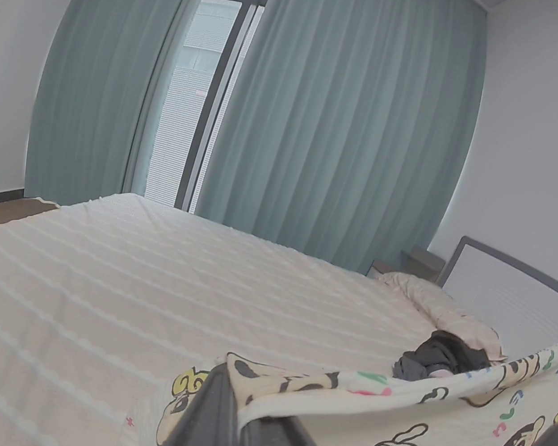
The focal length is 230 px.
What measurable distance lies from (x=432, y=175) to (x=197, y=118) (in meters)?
1.687

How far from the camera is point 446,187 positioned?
156.9cm

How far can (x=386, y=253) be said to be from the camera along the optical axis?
1.667 meters

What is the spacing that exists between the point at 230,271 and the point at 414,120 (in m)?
1.542

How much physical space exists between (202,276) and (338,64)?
4.940 feet

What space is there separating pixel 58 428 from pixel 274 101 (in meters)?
1.597

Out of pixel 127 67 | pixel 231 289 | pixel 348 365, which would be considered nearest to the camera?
pixel 348 365

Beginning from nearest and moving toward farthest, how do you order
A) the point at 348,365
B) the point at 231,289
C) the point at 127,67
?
1. the point at 348,365
2. the point at 231,289
3. the point at 127,67

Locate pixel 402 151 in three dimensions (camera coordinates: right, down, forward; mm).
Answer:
(824, -482, 1459)

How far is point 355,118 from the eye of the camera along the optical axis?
1416 millimetres

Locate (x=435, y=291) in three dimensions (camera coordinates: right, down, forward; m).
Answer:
(0.888, 0.353, 1.153)

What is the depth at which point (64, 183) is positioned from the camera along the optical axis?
52.73 inches

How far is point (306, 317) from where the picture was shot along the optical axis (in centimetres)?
60.5

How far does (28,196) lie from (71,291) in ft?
6.825

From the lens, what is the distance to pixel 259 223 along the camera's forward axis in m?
1.505

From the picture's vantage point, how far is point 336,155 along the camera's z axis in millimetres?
1436

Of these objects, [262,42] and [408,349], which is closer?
[408,349]

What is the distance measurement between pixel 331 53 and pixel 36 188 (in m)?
2.503

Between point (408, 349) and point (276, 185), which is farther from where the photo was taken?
point (276, 185)

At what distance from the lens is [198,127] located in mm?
1447

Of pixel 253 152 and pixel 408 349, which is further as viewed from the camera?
pixel 253 152

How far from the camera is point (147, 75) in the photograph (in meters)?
1.251

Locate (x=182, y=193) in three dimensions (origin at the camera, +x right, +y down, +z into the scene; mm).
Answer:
(-663, -214, 1523)
